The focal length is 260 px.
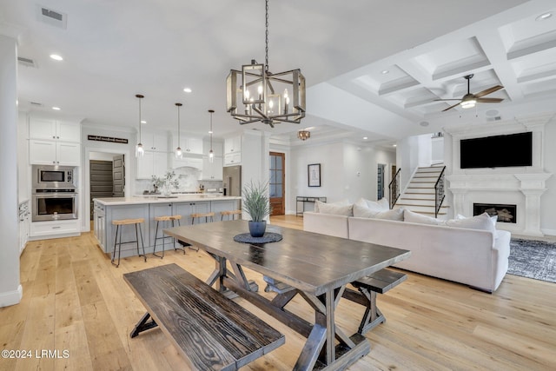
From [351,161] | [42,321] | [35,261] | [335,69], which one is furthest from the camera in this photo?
[351,161]

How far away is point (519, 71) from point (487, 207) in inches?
124

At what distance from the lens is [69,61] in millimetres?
3059

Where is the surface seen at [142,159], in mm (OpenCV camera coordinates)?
(-3484, -668, 6625)

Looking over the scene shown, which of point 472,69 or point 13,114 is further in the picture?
point 472,69

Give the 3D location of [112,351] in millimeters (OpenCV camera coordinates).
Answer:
(-1206, 1210, 1885)

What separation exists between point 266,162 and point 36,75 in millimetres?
4664

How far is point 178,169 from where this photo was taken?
7.53 metres

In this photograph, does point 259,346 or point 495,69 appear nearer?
point 259,346

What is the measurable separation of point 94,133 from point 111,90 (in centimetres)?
288

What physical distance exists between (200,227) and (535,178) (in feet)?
22.9

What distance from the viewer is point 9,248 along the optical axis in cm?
252

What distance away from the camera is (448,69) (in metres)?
4.30

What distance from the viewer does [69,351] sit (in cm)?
188

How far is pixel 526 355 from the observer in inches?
71.6

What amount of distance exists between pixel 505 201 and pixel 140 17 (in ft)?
25.5

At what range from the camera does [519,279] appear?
3.19 meters

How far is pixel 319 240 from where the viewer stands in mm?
2186

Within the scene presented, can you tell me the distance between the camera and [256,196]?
7.00 feet

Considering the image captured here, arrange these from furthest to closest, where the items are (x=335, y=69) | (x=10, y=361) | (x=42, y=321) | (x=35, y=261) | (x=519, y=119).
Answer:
(x=519, y=119) → (x=35, y=261) → (x=335, y=69) → (x=42, y=321) → (x=10, y=361)

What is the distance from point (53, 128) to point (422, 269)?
24.1 ft

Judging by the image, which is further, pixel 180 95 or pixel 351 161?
pixel 351 161

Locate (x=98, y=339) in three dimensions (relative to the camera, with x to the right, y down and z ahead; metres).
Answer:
(-1.40, 1.20, 2.02)
